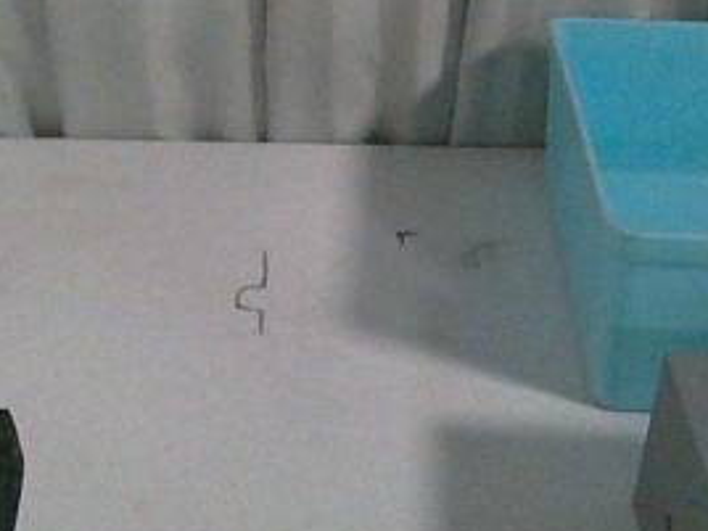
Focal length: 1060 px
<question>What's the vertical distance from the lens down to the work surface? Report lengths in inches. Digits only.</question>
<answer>13.1</answer>
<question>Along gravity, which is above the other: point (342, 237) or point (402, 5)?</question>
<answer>point (402, 5)</answer>
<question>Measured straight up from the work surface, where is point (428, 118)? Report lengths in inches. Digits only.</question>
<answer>0.8</answer>
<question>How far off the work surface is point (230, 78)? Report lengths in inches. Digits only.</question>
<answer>1.9</answer>
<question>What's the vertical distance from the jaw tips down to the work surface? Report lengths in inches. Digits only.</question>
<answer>10.3</answer>
